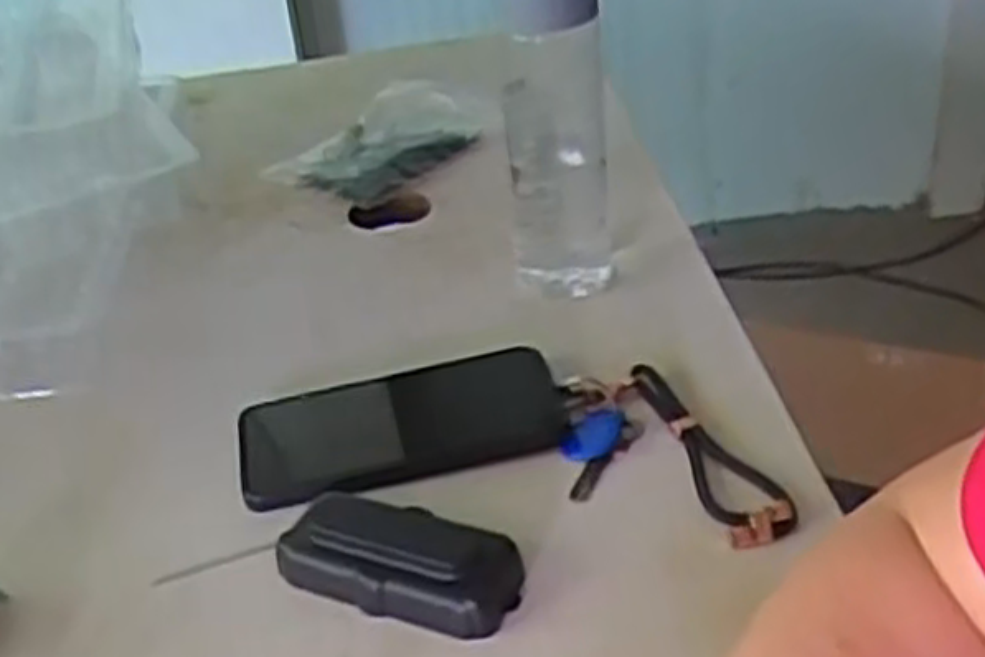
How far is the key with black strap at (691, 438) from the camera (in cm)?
56.0
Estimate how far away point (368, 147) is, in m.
0.91
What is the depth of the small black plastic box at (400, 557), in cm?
52.1
